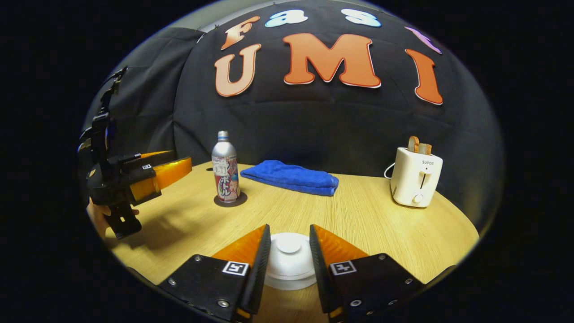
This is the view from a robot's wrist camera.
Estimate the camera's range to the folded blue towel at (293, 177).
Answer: 18.4 inches
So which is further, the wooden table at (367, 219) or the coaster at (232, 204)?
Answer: The coaster
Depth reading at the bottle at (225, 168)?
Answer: 12.5 inches
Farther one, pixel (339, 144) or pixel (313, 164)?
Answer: Pixel (313, 164)
